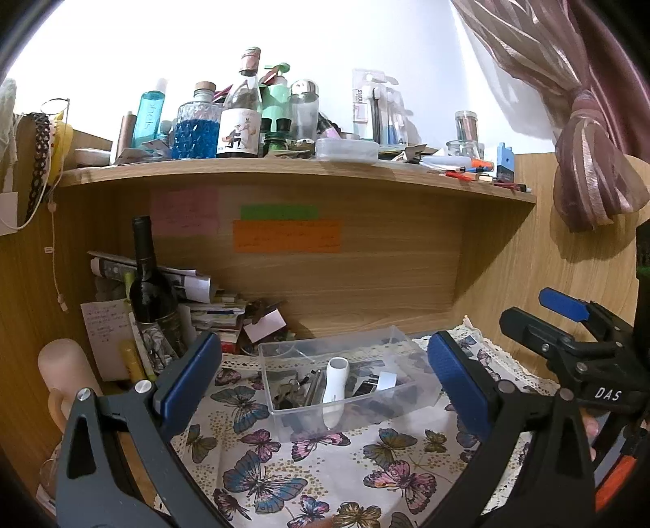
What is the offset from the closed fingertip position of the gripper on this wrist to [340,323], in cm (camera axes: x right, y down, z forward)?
(3.2, 9.8, 40.7)

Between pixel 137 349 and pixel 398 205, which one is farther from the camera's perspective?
pixel 398 205

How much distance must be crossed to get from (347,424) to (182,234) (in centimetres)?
42.9

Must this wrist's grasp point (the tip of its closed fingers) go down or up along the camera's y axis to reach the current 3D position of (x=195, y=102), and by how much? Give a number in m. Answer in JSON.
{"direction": "up", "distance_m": 0.228}

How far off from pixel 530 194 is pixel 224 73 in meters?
0.63

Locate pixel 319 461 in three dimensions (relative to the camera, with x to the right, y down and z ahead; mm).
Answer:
(-8, 247, 238)

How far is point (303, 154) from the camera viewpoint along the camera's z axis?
244 millimetres

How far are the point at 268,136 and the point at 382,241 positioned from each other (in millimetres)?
321

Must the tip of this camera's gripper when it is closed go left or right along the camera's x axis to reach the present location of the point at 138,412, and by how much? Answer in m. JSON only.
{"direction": "left", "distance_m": 0.057}

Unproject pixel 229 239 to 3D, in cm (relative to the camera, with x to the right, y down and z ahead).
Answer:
(-18.1, -4.4, 44.5)

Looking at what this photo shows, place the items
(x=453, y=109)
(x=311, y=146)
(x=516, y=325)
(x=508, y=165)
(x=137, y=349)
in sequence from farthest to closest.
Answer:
(x=453, y=109) → (x=508, y=165) → (x=137, y=349) → (x=311, y=146) → (x=516, y=325)

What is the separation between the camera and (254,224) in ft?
1.47

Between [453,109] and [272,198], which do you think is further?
[453,109]

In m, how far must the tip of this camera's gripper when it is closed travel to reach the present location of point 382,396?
0.22

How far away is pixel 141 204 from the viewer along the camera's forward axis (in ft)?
1.26

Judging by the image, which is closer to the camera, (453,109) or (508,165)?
(508,165)

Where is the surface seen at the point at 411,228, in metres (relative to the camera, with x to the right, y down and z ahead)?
(0.188, -0.075, 0.519)

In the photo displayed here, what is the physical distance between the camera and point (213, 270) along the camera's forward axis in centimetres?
45.1

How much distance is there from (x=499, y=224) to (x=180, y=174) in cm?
55.5

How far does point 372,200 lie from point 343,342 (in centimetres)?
28.1

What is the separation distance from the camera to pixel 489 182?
0.984 feet

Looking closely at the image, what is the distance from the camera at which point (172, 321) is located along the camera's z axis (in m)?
0.28

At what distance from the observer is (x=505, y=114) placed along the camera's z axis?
0.39 m

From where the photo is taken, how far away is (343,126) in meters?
0.44

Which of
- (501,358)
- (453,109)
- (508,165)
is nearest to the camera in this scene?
(508,165)

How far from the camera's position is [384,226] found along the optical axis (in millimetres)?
505

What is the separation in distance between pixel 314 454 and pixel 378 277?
376 mm
